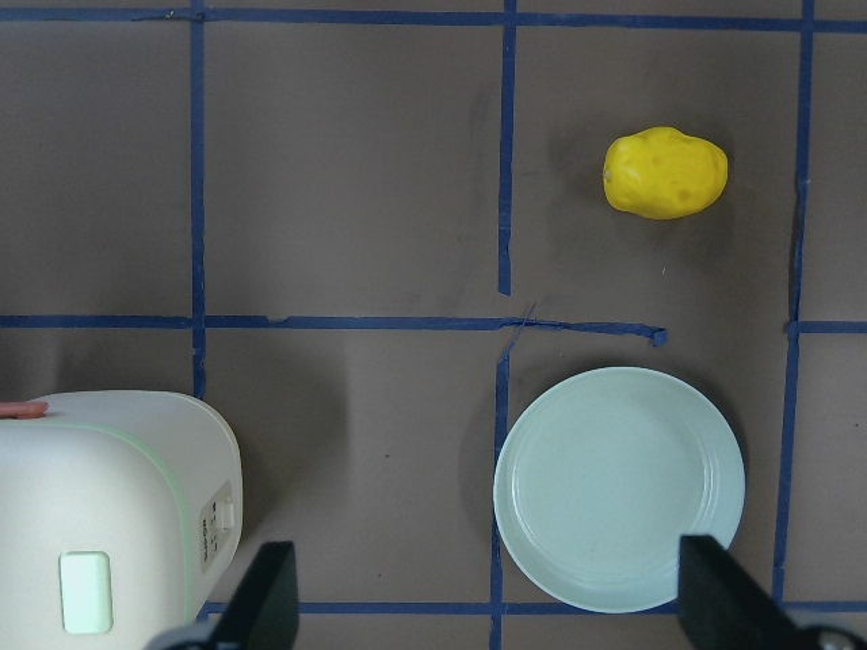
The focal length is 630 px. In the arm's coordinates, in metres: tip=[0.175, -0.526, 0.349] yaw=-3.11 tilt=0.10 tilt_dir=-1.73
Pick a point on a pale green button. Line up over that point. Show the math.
Pale green button: at (86, 574)
Going straight down, the gripper lands at: (444, 392)
Error right in the picture ~ -0.193 m
Error up in the picture ~ -0.071 m
Picture right, in the arm's axes = (cos(yaw), sin(yaw)) = (cos(-3.11), sin(-3.11)) = (-1.000, -0.032)
Picture up, in the arm's axes = (-sin(yaw), cos(yaw)) = (0.032, -1.000)
Move = error right * picture right + error up * picture up = -0.193 * (-1.000, -0.032) + (-0.071) * (0.032, -1.000) = (0.191, 0.077) m
Goal = tip + move = (0.175, -0.526) + (0.191, 0.077) = (0.366, -0.449) m
Length of the move = sqrt(0.191**2 + 0.077**2) = 0.206 m
Already lined up (within 0.02 m)? 0.206 >= 0.02, so no
